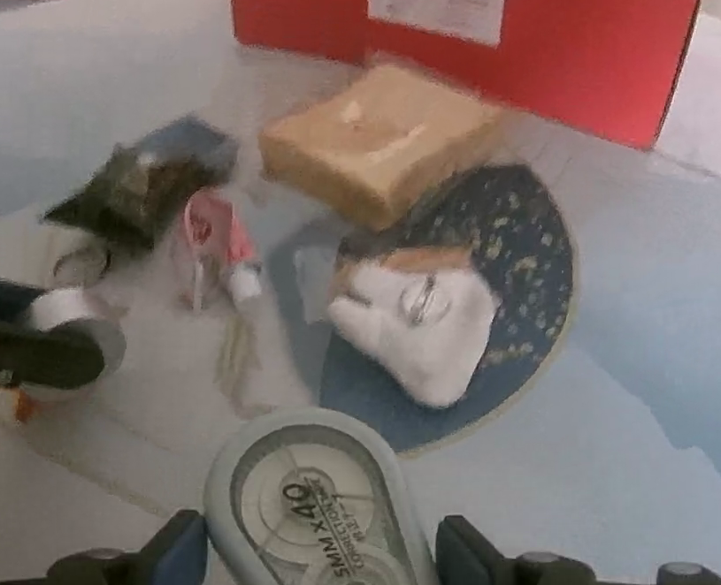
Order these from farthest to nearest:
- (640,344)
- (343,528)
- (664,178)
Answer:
1. (664,178)
2. (640,344)
3. (343,528)

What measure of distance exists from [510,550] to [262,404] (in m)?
0.102

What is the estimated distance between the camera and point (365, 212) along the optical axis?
292 mm

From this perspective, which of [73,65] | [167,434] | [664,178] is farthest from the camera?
[73,65]

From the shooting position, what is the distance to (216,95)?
38.0 cm

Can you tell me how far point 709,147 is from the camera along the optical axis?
1.182ft

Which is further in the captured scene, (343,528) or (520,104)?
(520,104)

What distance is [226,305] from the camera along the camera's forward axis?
0.869 feet

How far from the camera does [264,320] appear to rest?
0.261 m

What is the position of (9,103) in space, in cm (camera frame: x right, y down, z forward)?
(-23.6, -13.6, 39.3)

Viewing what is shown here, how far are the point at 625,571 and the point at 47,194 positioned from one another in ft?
1.049

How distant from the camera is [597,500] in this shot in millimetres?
209

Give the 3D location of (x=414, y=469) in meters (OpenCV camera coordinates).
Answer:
(0.019, 0.060, 0.217)

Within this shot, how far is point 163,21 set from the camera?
1.523ft

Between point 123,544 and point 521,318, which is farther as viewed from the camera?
point 521,318

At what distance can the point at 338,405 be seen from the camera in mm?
234

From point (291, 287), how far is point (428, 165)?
0.085m

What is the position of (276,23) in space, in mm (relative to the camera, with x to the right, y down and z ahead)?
(-52, -176, 401)

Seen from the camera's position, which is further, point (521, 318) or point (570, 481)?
point (521, 318)

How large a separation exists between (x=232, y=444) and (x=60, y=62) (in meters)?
0.400

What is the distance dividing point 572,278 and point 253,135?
18.3 cm

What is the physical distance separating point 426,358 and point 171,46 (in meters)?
0.326

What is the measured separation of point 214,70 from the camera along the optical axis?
404 millimetres
